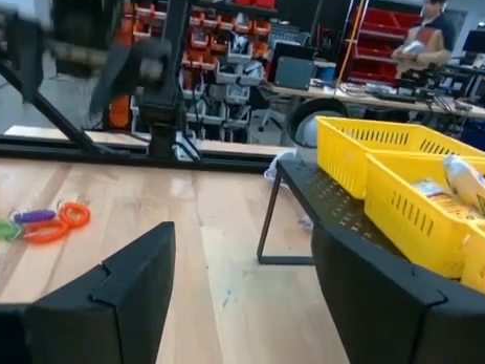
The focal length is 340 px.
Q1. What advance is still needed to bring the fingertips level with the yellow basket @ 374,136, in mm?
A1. 307 mm

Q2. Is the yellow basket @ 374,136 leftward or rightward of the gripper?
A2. Right

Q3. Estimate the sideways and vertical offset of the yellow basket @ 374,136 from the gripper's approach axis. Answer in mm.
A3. 191 mm to the right, 43 mm down

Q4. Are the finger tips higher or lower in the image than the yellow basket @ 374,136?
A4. Lower

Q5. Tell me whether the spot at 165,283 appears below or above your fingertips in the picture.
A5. Below

